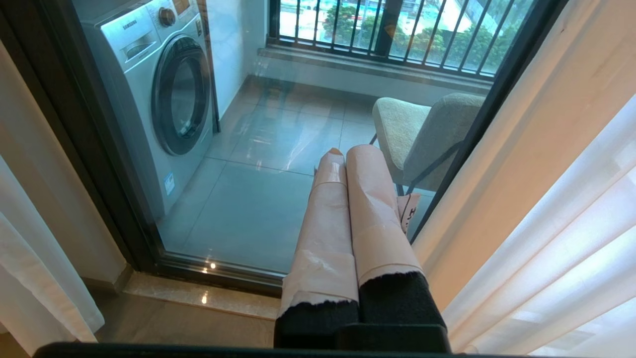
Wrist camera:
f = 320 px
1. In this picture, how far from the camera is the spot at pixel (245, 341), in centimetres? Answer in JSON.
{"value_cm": 111.6}
